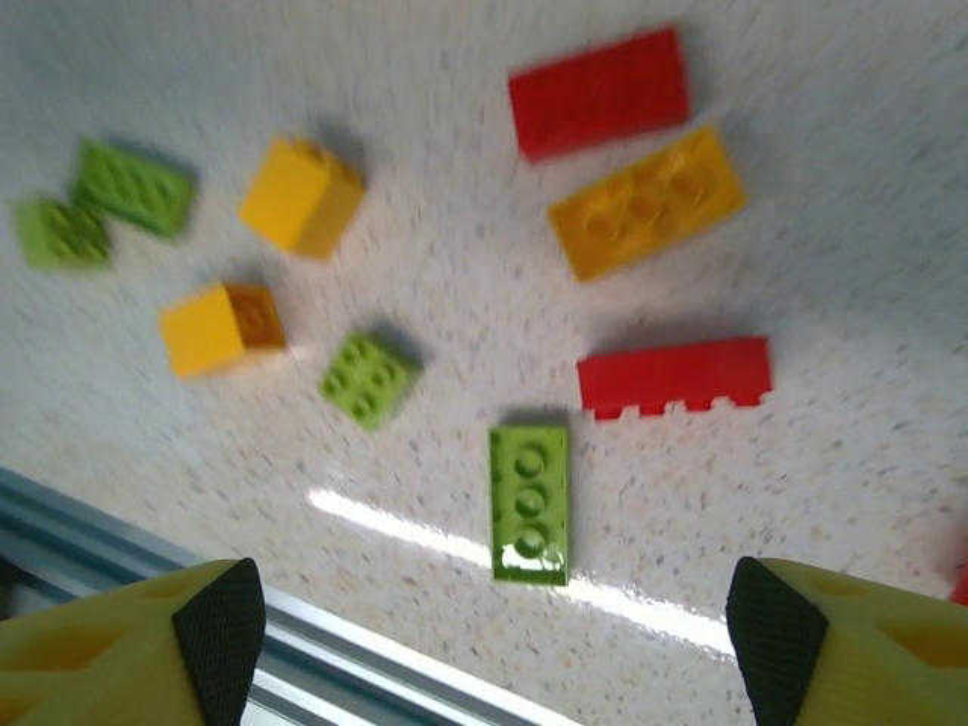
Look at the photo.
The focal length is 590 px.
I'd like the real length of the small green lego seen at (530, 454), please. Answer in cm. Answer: 6.3
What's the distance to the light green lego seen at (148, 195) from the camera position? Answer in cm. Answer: 28.4
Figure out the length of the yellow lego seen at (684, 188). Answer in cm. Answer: 6.3
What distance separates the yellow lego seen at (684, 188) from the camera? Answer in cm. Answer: 20.8
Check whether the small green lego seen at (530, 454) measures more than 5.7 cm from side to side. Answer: No.
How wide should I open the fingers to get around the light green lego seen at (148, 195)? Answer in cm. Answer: 3.2
